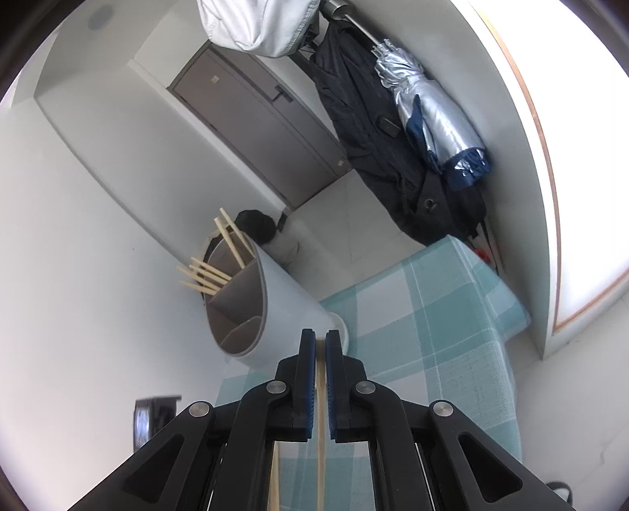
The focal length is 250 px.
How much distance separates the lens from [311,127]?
2.150m

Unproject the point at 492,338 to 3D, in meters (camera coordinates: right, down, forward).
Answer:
(0.149, 0.067, 0.162)

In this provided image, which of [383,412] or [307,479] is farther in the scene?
[307,479]

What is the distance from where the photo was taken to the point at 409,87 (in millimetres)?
246

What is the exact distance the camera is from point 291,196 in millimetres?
2607

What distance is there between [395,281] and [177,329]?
1.138 m

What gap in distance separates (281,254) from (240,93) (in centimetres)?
163.4

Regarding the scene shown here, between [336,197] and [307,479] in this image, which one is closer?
[307,479]

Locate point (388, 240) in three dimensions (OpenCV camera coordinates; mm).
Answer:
(344, -72, 1130)

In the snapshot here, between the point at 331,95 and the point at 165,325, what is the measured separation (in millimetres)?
1176

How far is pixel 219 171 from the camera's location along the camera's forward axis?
2.097 metres

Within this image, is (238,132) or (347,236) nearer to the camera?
(347,236)

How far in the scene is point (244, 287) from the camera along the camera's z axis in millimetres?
262

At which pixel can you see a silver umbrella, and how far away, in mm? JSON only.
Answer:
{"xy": [432, 112], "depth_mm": 241}

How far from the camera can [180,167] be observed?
1680mm

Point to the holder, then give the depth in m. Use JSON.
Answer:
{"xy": [274, 311], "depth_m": 0.222}

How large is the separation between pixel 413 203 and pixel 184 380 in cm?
116.1

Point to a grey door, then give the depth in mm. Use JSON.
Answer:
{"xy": [266, 124], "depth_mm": 2155}

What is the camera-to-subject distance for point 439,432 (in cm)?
5.0

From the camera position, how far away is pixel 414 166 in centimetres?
33.7
